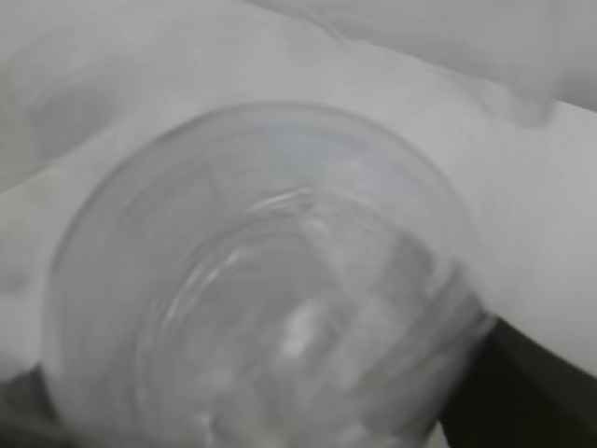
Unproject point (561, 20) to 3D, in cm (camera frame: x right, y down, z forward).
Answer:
(14.3, -10.3, 25.3)

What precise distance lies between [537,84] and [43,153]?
29.1cm

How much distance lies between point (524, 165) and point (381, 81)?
99 mm

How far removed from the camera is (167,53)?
0.33m

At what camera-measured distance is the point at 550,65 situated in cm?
27.4

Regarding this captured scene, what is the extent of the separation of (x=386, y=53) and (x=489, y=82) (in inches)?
2.66

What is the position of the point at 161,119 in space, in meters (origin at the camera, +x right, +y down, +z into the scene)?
(-0.086, -0.055, 0.285)

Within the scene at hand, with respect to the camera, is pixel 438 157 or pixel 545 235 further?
pixel 438 157

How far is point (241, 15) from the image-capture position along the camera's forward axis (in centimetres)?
35.5

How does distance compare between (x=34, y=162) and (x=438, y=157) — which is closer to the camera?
(x=438, y=157)

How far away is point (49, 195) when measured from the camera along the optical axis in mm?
252

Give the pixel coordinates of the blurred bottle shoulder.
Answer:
[262, 289]

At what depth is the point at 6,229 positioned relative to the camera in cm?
23.9

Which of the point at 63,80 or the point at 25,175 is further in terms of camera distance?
the point at 63,80

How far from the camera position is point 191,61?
322 mm

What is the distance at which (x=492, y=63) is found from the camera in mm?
289

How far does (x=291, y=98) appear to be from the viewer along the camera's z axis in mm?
282

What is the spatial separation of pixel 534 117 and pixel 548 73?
5.2 centimetres
